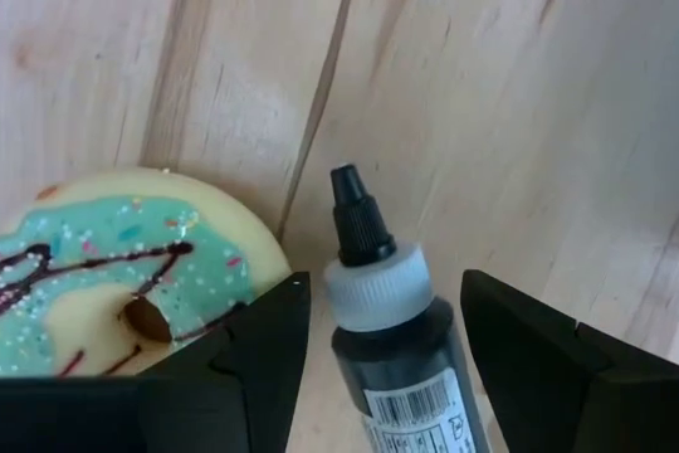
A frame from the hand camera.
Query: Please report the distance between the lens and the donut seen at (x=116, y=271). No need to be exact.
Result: 94mm
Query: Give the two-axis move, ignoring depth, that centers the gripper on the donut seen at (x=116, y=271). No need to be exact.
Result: left 67mm, up 12mm
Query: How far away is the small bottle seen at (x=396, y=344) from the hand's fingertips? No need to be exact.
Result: 20mm
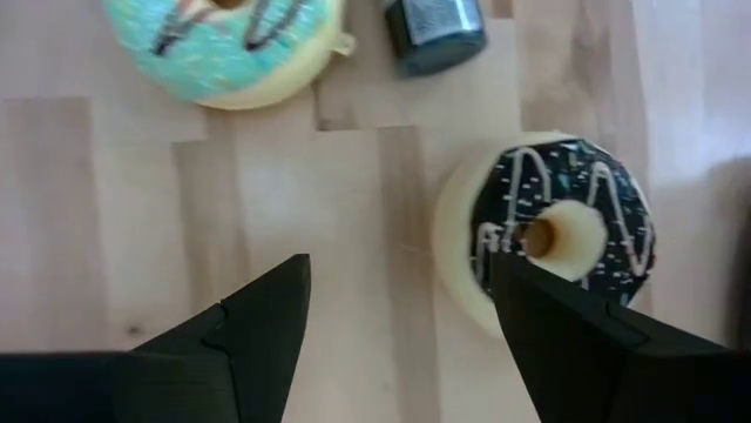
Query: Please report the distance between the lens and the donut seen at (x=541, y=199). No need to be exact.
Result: 134mm
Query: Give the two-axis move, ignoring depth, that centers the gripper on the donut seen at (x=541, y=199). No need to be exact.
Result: right 48mm, up 12mm
